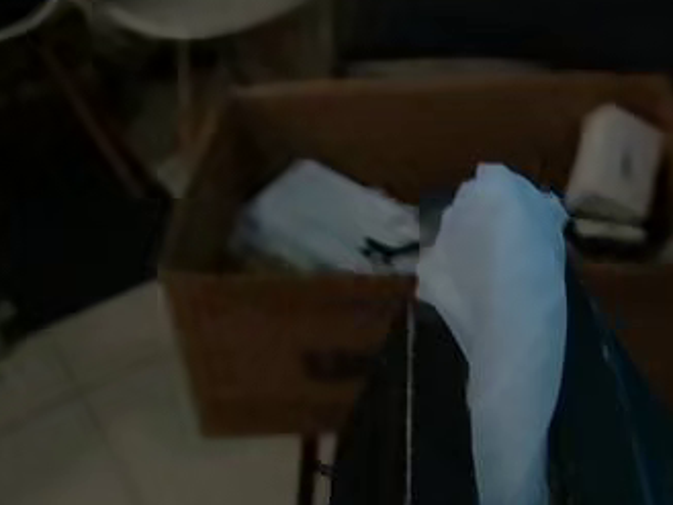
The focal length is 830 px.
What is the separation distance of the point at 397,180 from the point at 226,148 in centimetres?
17.7

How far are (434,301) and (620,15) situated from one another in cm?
79.6

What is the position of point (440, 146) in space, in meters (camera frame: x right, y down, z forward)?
(0.105, -0.107, 0.821)

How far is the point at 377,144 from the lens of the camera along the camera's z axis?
82.6 cm

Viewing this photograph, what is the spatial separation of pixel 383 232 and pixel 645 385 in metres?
0.690

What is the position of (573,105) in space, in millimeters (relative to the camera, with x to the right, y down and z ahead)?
(235, -146, 796)

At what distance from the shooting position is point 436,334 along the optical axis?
0.082 metres

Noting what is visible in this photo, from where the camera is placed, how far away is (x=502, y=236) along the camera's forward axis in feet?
0.277

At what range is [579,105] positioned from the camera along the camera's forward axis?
795 mm

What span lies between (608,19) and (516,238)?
31.18 inches

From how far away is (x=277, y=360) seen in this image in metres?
0.625

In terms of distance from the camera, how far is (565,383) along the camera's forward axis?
7.7cm

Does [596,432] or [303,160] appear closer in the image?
[596,432]

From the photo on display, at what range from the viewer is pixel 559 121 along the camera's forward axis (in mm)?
802

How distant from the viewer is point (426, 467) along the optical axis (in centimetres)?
7.1

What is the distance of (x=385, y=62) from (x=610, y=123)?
0.250 metres

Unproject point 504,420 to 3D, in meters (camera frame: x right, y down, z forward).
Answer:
(0.015, 0.015, 0.075)

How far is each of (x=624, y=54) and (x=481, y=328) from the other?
0.793m

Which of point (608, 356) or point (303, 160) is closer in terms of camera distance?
point (608, 356)

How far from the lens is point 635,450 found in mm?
69
